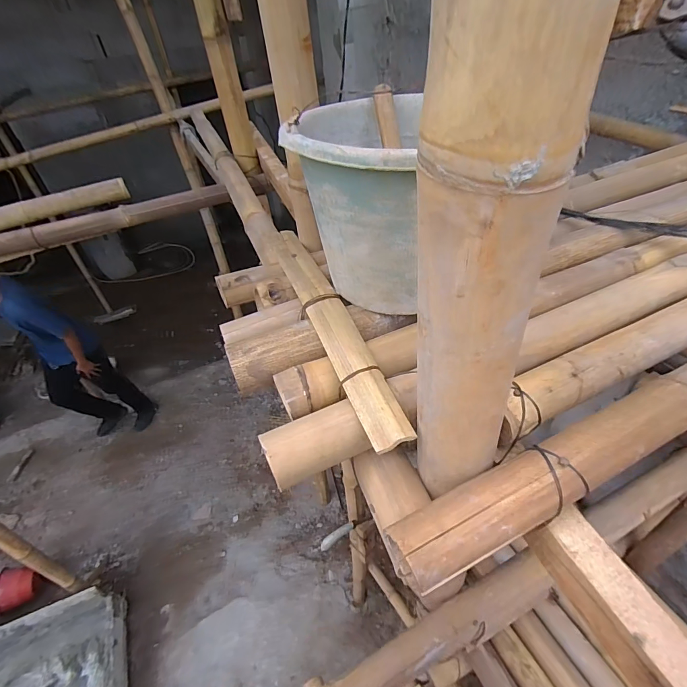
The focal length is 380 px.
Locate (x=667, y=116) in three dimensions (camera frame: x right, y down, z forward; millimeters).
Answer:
(1006, -707, 1178)

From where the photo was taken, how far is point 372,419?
1.168 feet

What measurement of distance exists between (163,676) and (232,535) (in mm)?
670

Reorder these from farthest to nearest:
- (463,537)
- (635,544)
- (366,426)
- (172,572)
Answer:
(172,572)
(635,544)
(366,426)
(463,537)

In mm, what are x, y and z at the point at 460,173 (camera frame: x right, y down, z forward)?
(55, -81, 180)

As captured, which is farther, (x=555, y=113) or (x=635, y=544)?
(x=635, y=544)

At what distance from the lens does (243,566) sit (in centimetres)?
214.4

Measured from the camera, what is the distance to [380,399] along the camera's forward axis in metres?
0.366

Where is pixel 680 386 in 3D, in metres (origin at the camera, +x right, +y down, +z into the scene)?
(0.335, 0.043, 0.377)

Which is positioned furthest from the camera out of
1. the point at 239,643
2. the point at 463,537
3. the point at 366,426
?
the point at 239,643

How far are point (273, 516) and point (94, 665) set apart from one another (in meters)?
1.061

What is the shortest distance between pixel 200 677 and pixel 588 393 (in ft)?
7.453

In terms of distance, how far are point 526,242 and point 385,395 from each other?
20.8 centimetres

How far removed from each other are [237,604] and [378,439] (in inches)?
83.15

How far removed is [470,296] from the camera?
22.3cm

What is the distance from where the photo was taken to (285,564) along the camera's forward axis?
82.93 inches

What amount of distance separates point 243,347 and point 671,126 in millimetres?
1543

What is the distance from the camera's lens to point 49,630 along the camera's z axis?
1.919 m

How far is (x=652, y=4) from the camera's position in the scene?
15.8 cm

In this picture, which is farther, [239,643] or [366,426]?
[239,643]

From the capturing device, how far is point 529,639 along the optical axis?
807 millimetres

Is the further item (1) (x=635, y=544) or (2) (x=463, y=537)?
(1) (x=635, y=544)

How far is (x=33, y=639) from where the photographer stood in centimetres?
190.6
